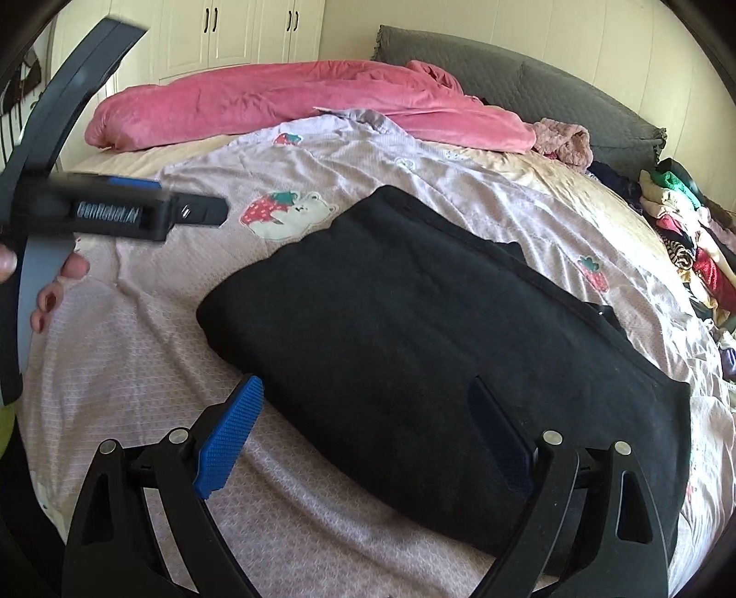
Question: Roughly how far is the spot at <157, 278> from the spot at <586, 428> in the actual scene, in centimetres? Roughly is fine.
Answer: 34 cm

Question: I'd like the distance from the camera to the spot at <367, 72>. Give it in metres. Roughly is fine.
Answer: Its depth is about 0.72 m.

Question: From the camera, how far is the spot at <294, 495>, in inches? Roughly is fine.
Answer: Roughly 4 in from the viewpoint.

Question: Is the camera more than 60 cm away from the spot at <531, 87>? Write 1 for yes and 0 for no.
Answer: 1

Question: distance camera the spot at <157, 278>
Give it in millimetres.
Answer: Roughly 182 mm from the viewpoint.

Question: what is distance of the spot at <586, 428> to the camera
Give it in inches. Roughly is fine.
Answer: Depth: 5 in.

